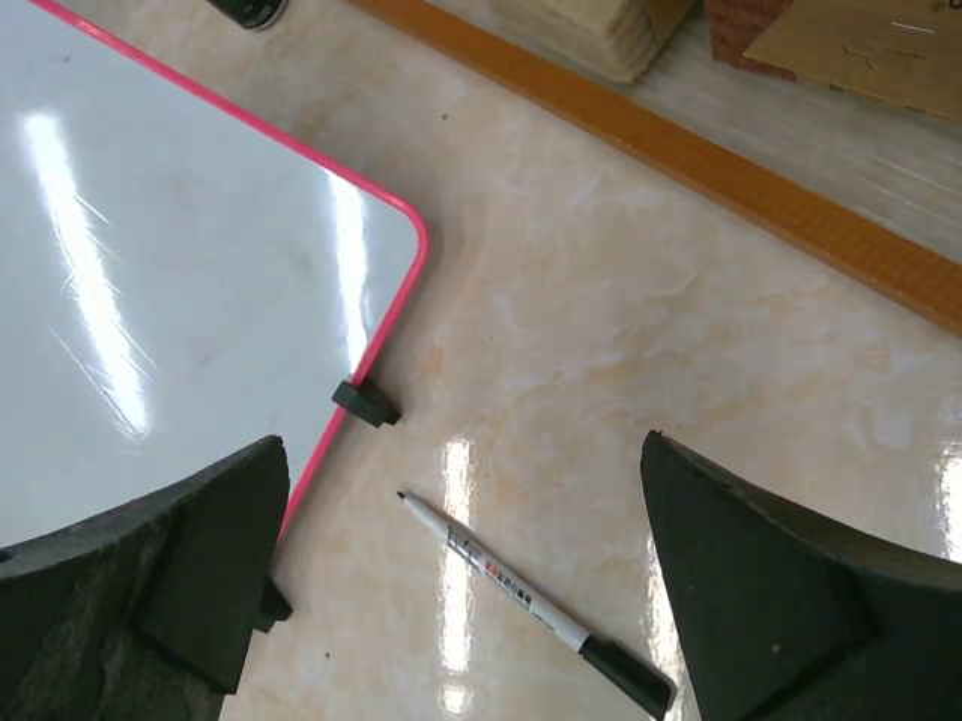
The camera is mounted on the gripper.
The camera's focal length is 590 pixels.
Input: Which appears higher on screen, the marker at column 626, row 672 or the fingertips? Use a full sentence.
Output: The fingertips are higher in the image.
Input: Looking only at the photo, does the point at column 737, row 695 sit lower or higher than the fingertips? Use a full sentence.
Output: The point at column 737, row 695 is lower in the photo.
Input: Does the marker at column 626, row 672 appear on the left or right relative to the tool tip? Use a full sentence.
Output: In the photo, the marker at column 626, row 672 is found to the right of the gripper.
